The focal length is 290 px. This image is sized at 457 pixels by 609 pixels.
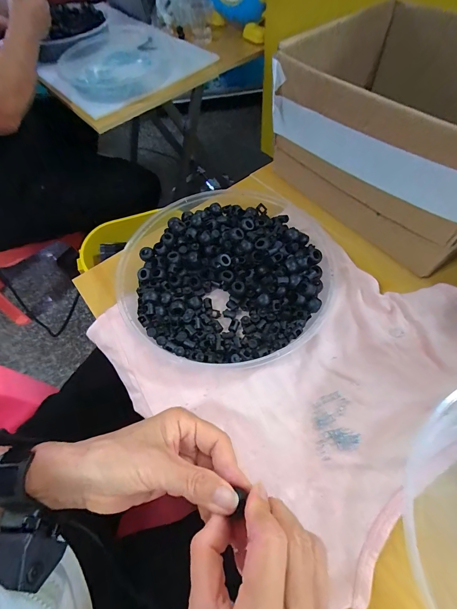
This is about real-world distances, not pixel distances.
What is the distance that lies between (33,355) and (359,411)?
94.4cm

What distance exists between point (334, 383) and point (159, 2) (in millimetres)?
901

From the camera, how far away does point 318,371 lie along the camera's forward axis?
291mm

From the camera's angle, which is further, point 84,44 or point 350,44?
point 84,44

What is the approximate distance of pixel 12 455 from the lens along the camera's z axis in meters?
0.23

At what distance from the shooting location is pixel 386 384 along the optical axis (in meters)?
0.28

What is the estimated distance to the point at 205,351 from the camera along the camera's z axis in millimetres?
289

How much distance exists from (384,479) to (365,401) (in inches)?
2.45

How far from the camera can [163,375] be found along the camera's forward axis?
299 mm

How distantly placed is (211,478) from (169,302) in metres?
0.18

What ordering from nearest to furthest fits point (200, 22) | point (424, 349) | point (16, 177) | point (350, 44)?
point (424, 349), point (350, 44), point (16, 177), point (200, 22)

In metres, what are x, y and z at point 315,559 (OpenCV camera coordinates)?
(0.048, 0.142, 0.163)

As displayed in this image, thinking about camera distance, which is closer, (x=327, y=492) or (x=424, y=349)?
(x=327, y=492)

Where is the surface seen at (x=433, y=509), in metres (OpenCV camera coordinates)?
(0.160, 0.160, 0.228)

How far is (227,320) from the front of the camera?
1.072 ft

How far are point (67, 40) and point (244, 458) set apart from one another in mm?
840

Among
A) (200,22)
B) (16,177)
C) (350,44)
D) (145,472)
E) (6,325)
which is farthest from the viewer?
(6,325)

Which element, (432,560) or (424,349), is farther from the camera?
(424,349)

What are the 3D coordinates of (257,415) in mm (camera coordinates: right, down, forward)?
(27, 104, 274)

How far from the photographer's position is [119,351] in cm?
31.9

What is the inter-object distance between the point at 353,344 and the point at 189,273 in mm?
197

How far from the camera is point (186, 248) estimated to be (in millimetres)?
352

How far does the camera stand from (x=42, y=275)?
1.05 m
